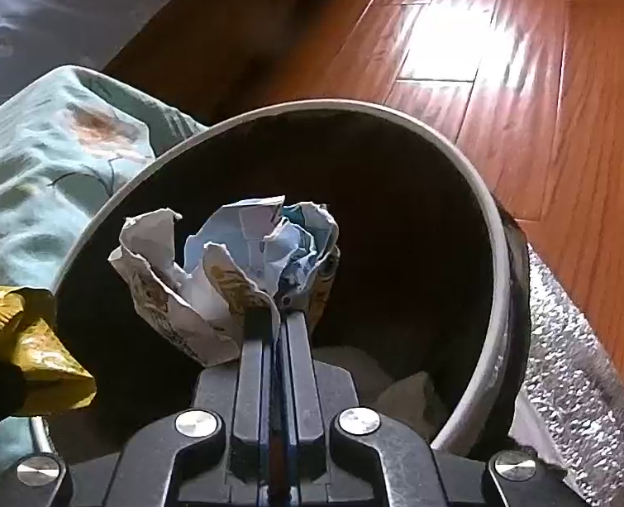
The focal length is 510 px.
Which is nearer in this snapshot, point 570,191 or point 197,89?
point 570,191

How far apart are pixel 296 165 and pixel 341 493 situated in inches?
7.19

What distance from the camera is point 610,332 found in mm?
537

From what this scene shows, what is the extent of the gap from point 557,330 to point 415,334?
16.9 cm

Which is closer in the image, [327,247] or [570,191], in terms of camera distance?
[327,247]

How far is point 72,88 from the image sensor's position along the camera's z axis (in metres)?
0.323

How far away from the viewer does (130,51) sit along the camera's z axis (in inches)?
29.51

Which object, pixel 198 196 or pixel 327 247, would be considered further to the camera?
pixel 198 196

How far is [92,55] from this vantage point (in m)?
0.672

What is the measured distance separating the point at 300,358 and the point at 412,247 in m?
0.143

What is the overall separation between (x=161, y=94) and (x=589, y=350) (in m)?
0.779

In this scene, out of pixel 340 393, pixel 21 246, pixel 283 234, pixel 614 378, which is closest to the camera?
pixel 340 393

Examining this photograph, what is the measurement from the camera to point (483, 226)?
158 mm

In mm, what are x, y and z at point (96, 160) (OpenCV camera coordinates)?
(-134, -57, 294)

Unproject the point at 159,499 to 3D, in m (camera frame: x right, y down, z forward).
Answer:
(-0.021, 0.036, 0.065)

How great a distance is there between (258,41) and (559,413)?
38.26 inches

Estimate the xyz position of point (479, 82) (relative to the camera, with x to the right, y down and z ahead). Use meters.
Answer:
(0.309, -0.300, 0.849)

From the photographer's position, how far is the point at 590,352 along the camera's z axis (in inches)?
13.43

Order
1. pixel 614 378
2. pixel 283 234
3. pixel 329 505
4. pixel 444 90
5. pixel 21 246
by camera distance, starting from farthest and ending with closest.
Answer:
pixel 444 90, pixel 614 378, pixel 21 246, pixel 283 234, pixel 329 505

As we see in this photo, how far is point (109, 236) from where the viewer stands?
0.767 ft

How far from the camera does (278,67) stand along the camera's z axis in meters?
1.067

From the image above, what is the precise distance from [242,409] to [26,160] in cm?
24.8

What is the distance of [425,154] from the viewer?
0.190m
